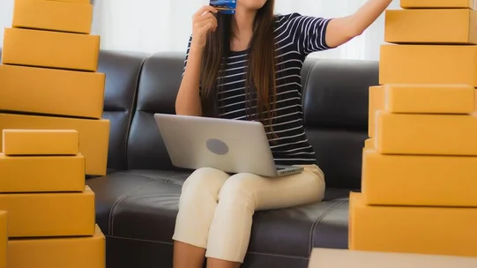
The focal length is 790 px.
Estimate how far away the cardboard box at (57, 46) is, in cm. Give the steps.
Opposite edges: (3, 45), (99, 53)
Physical size ~ 30.9 cm
Apparent size = sqrt((99 - 3)**2 + (53 - 45)**2) = 96 px
Depth = focal length * physical size / apparent size = 790 * 30.9 / 96 = 254.3 cm
